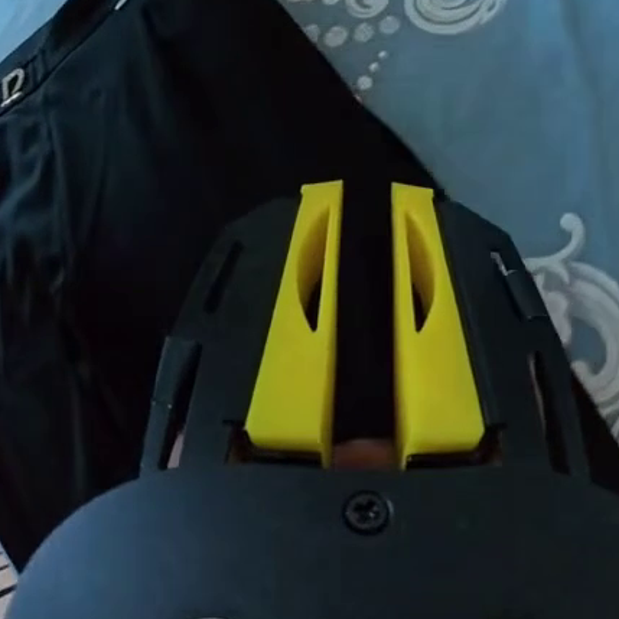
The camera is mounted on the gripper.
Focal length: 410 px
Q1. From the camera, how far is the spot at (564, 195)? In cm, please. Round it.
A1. Around 18 centimetres.

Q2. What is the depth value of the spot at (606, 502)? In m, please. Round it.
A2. I'd say 0.05 metres.

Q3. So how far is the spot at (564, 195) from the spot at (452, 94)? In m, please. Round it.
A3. Somewhere around 0.09 metres.

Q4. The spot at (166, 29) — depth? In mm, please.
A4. Looks like 233 millimetres.

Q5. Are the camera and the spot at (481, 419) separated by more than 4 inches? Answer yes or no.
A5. No

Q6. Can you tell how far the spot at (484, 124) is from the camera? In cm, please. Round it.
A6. That's 19 centimetres.

